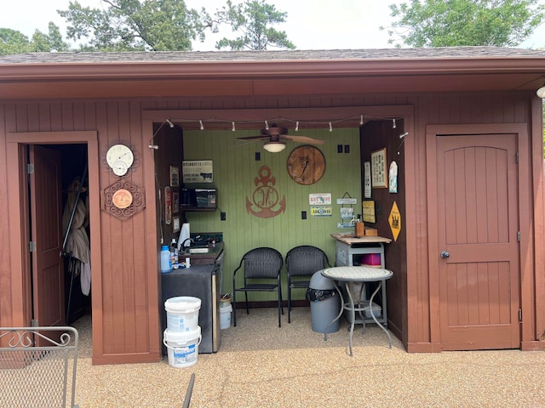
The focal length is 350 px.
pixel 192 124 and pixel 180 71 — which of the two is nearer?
pixel 180 71

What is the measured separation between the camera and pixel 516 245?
3.26 metres

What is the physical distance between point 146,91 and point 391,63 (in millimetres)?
2019

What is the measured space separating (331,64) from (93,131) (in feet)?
7.14

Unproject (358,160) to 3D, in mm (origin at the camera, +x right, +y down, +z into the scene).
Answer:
(1190, -604, 4781)

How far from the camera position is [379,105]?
10.8 ft

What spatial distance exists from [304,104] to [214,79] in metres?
0.96

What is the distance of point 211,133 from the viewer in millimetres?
4719

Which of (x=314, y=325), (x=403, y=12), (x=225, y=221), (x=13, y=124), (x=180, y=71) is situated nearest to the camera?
(x=180, y=71)

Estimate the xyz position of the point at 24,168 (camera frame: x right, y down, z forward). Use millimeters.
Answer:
(-2315, -330, 3238)

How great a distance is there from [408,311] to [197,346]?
6.53ft

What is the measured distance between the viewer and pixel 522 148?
3238 millimetres

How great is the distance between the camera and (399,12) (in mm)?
14984

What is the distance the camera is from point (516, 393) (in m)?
2.53

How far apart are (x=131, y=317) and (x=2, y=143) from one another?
1.96m

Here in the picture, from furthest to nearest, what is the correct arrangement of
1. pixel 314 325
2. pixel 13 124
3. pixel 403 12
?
pixel 403 12
pixel 314 325
pixel 13 124

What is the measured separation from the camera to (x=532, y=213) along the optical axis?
3.26 meters

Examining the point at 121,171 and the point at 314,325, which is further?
the point at 314,325

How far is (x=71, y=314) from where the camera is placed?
431 centimetres

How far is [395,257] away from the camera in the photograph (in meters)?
3.57

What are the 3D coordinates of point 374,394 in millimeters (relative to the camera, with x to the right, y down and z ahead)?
(747, 1404, 2551)

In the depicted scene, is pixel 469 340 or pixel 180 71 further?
pixel 469 340

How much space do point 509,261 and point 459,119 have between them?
4.65 feet
